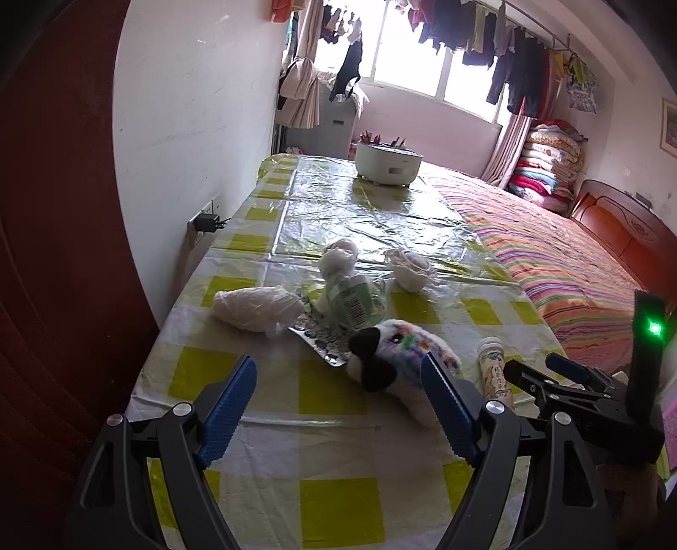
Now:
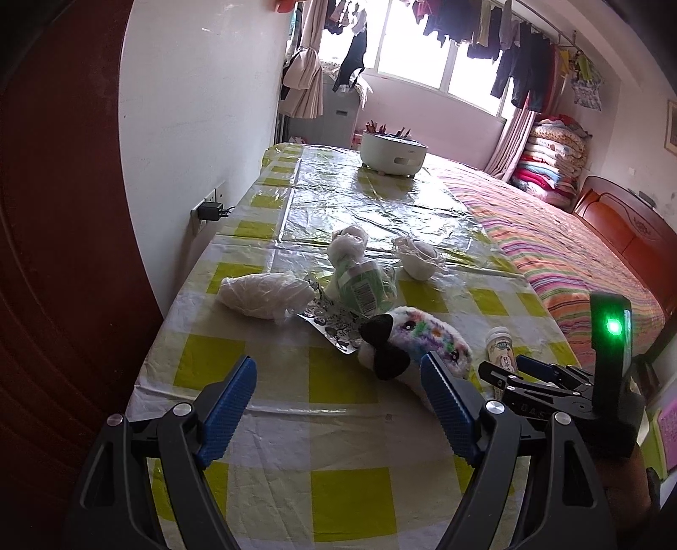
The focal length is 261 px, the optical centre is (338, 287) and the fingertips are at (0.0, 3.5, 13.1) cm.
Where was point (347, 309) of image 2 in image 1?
[336, 323]
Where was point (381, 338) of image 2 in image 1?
[369, 351]
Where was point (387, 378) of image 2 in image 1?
[374, 391]
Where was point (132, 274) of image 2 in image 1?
[128, 286]
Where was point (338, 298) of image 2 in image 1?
[329, 311]
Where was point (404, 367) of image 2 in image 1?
[391, 379]
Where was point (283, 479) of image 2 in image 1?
[273, 488]
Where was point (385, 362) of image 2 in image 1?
[372, 375]
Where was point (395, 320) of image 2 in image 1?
[382, 334]
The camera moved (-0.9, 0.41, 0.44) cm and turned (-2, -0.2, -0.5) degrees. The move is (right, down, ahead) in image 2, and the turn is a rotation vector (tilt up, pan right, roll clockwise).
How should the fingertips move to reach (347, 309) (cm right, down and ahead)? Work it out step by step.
Match in image 1: (336, 323)
Lens distortion: small
Corrected for the turn = (336, 323) rotated by (2, 0.2, 0.5) degrees = (337, 314)
Parallax in x = 337 - 347 = -10 px
Pixels from centre = 337 - 338 = -1 px
Depth = (focal length × move right - pixels from centre × move ahead) / parallax = (261 × (-0.9) - (-1) × 0.44) / (-10) = (-234.9 - (-0.44)) / (-10) = -234.46 / (-10) = 23.4 cm
Right of the camera = (x - centre x) × depth / focal length = (347 - 338) × 23.4 / 261 = 0.8 cm
Down from the camera = (y - centre y) × depth / focal length = (309 - 287) × 23.4 / 261 = 2.0 cm
Offset = (right, down, depth) - fingertips = (0.8, 2.0, 23.4) - (0.0, 3.5, 13.1) = (0.8, -1.5, 10.3) cm
Between the fingers? no
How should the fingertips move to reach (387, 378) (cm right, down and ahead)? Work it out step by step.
Match in image 1: (374, 391)
Lens distortion: small
Corrected for the turn = (374, 391) rotated by (2, 0.2, 0.5) degrees = (374, 381)
Parallax in x = 374 - 387 = -13 px
Pixels from centre = 374 - 338 = 36 px
Depth = (focal length × move right - pixels from centre × move ahead) / parallax = (261 × (-0.9) - 36 × 0.44) / (-13) = (-234.9 - 15.84) / (-13) = -250.74 / (-13) = 19.3 cm
Right of the camera ≈ 3.8 cm
Down from the camera ≈ 7.2 cm
Offset = (right, down, depth) - fingertips = (3.8, 7.2, 19.3) - (0.0, 3.5, 13.1) = (3.8, 3.7, 6.2) cm
Between the fingers? no
